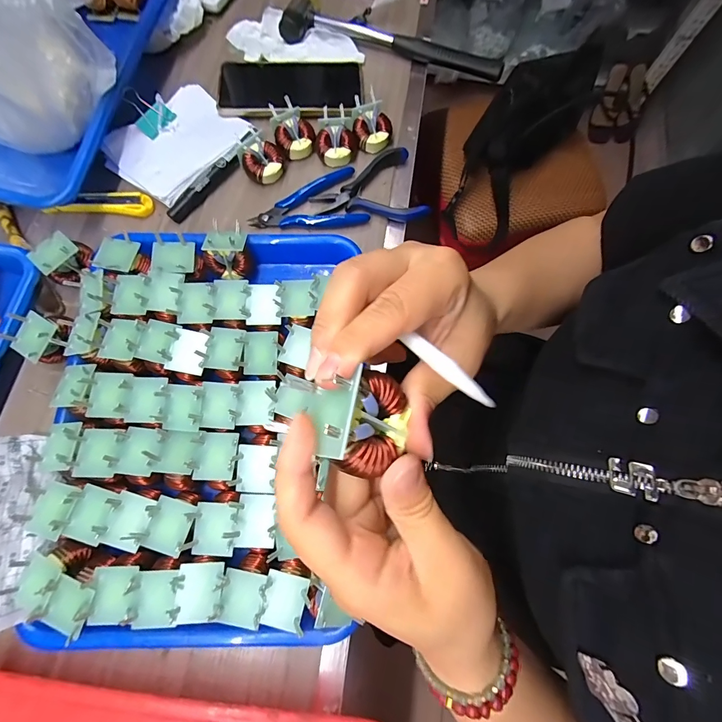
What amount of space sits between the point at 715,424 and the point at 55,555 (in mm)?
395

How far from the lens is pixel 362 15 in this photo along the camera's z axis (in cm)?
45.8

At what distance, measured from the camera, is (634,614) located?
0.471ft

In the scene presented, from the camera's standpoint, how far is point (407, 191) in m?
0.384

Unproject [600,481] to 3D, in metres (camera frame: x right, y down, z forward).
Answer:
(0.116, 0.058, 0.173)

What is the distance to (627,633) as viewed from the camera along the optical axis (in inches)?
5.61

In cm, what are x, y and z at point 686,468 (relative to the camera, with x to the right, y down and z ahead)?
(14.4, 4.7, 15.8)

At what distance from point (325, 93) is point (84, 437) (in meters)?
0.455

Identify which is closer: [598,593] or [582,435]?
[598,593]

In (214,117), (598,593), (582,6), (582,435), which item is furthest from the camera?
(582,6)

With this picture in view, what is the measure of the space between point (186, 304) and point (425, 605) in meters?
0.280

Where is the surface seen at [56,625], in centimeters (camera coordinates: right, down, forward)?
(-20.5, 17.8, 24.1)

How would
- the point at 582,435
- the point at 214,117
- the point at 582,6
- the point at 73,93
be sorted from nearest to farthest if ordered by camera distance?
the point at 582,435, the point at 73,93, the point at 214,117, the point at 582,6

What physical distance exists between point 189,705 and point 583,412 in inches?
12.33

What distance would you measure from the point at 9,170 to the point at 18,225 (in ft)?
0.188

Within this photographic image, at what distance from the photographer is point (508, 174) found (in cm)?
58.0

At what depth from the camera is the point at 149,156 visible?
1.254 feet

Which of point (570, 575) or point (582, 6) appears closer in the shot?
point (570, 575)

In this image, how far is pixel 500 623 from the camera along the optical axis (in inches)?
7.06

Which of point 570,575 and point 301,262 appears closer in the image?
point 570,575

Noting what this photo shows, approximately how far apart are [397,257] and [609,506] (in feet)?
0.495

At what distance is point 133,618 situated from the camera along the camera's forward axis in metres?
0.238

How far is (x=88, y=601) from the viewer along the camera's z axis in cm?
23.7
